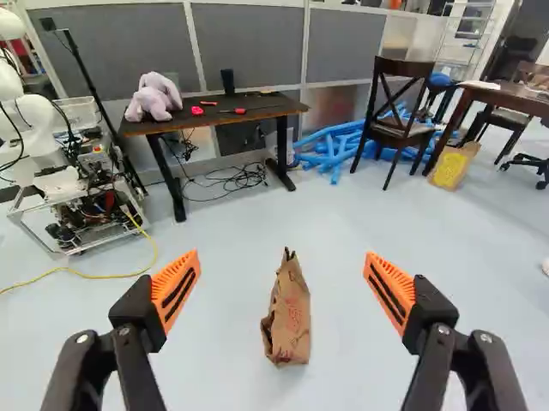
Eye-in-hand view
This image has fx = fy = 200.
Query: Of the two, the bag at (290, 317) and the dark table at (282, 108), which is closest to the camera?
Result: bag
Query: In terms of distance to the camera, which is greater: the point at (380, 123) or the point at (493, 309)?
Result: point at (380, 123)
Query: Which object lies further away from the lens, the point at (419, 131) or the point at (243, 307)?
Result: point at (419, 131)
